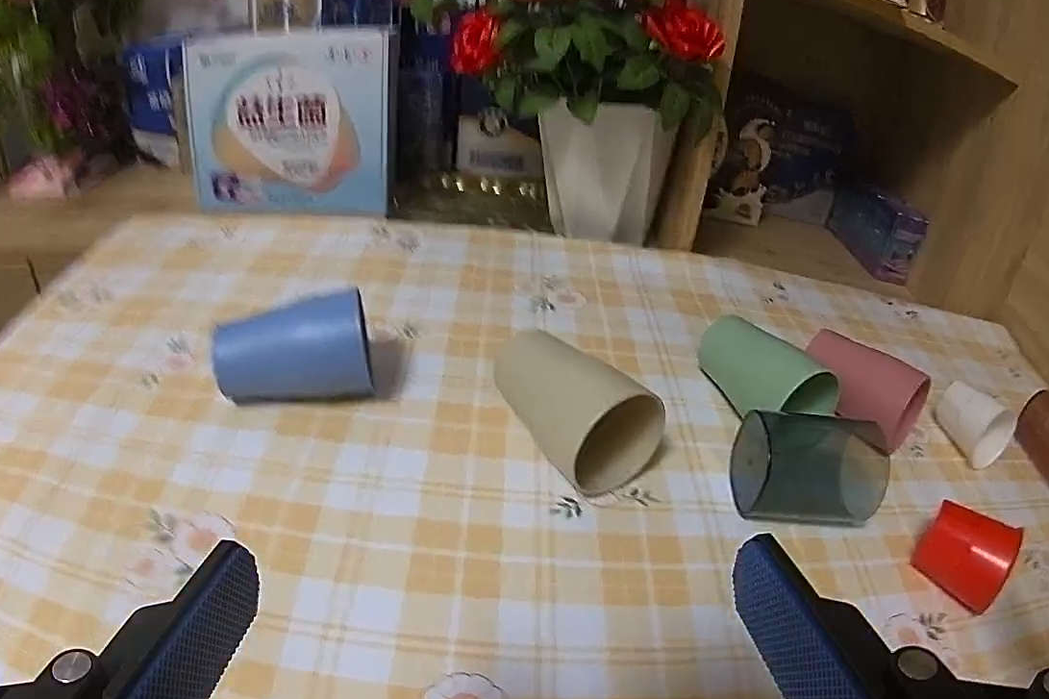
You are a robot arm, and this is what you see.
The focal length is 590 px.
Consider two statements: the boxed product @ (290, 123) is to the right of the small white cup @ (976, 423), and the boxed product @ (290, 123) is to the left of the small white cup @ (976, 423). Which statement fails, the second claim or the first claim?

the first claim

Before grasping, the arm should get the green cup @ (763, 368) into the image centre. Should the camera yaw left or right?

right

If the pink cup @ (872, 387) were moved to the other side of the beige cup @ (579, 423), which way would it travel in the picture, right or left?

left

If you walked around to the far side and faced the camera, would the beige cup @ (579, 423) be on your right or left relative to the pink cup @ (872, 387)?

right

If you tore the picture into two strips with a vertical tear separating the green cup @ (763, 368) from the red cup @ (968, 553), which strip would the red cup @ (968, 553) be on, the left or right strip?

right

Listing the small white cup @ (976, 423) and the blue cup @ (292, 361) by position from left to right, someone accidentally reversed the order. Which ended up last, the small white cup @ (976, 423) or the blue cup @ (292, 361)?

the blue cup

